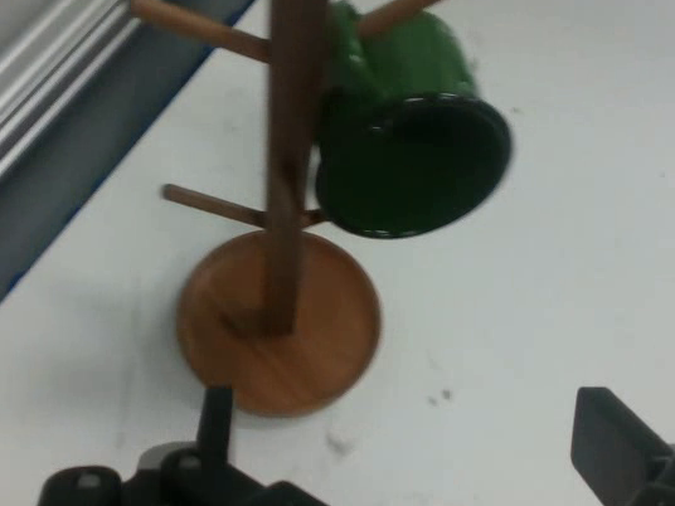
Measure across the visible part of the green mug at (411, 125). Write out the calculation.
True size ≈ 8.4 cm
Edge pixels: (322, 115), (510, 137)
Size in pixels = √((510 − 322)² + (137 − 115)²) = 189 px
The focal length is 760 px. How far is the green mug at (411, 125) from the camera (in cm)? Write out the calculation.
Depth = focal length × true size ÷ size in pixels = 760 × 8.4 ÷ 189 = 33.8 cm
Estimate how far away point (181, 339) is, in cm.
54.8
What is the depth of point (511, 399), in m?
0.539
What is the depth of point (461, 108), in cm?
32.7
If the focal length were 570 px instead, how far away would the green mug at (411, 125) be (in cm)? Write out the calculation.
Depth = focal length × true size ÷ size in pixels = 570 × 8.4 ÷ 189 = 25.3 cm
